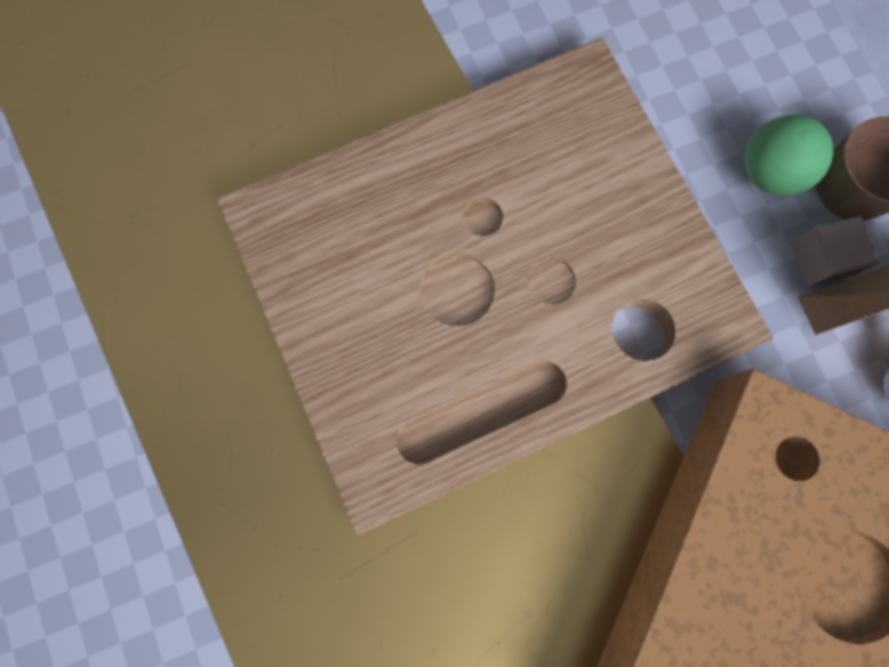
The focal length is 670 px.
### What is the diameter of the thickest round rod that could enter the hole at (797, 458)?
19 millimetres

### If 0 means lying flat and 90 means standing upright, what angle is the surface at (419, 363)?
0°

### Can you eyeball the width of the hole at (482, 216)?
20 millimetres

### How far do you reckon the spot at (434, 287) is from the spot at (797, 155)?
185 millimetres

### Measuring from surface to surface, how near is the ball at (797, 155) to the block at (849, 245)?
20 millimetres

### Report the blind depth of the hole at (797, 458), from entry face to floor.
17 millimetres

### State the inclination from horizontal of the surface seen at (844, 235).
0°

